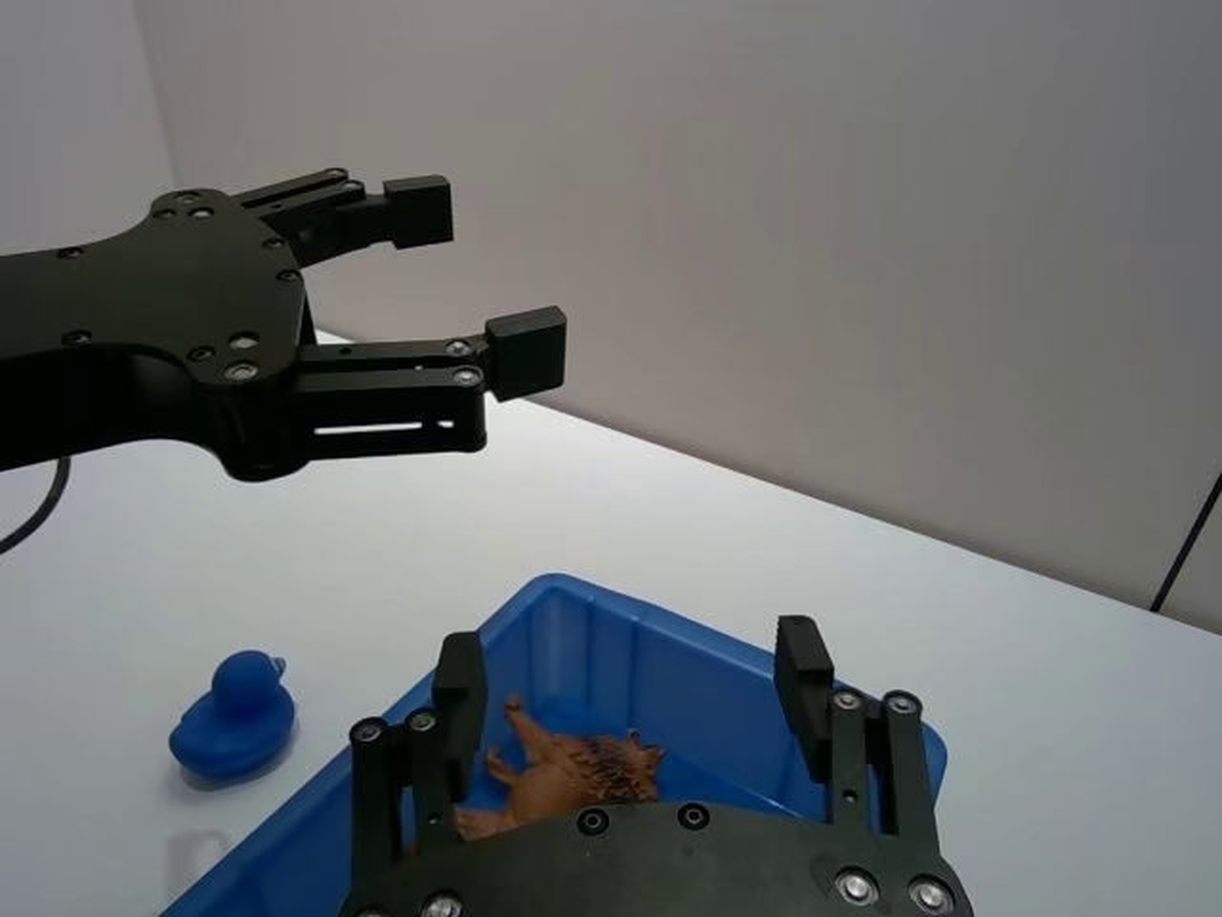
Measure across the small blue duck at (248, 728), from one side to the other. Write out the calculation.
Real size ≈ 4.3 cm
Edge pixels: (204, 695), (282, 753)
Size in pixels = √((282 - 204)² + (753 - 695)²) = 97 px
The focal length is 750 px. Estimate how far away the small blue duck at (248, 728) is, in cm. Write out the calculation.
Distance = focal length · real size / size in pixels = 750 · 4.3 / 97 = 33.2 cm
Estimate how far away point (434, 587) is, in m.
0.444
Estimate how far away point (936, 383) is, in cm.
46.3
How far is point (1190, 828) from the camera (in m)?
0.319
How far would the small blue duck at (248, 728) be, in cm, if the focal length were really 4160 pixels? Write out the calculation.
Distance = focal length · real size / size in pixels = 4160 · 4.3 / 97 = 184.4 cm
